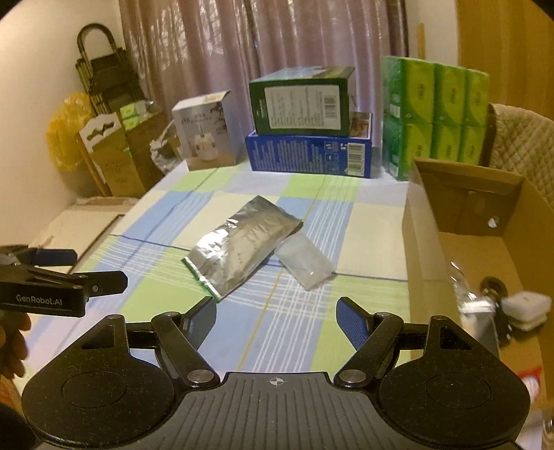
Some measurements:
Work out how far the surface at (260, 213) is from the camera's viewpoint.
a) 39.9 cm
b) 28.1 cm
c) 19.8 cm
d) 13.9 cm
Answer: a
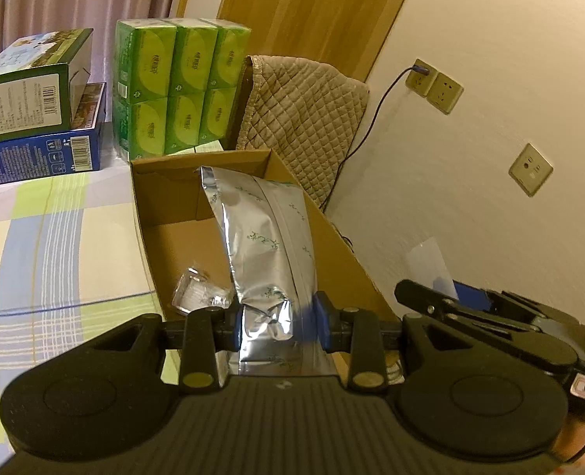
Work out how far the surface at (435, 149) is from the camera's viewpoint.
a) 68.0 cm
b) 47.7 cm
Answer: a
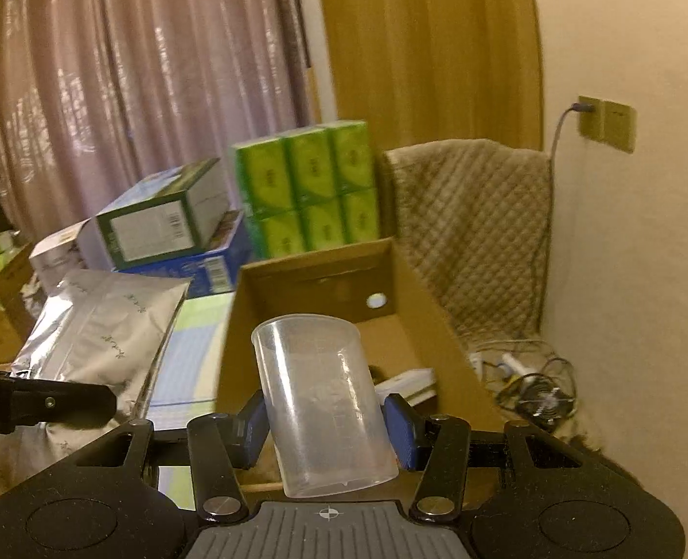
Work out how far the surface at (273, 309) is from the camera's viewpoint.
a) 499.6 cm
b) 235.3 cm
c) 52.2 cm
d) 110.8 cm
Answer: c
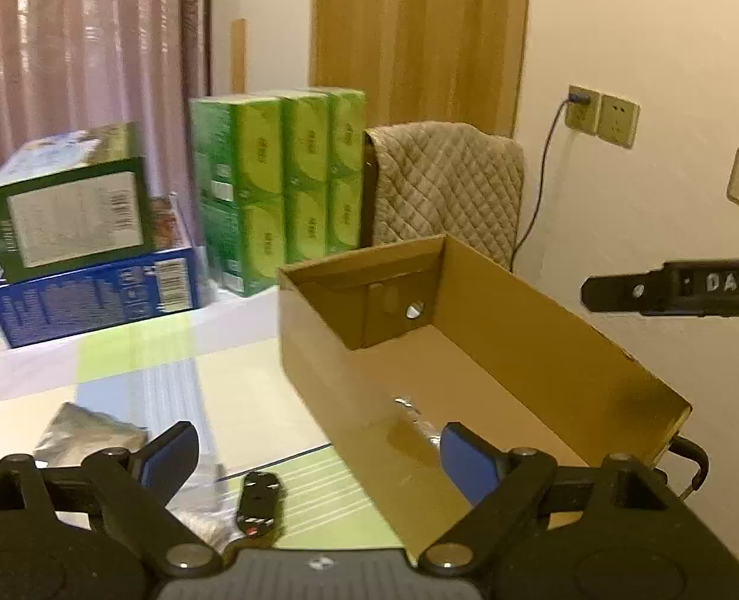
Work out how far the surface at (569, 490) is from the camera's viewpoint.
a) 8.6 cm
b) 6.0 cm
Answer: a
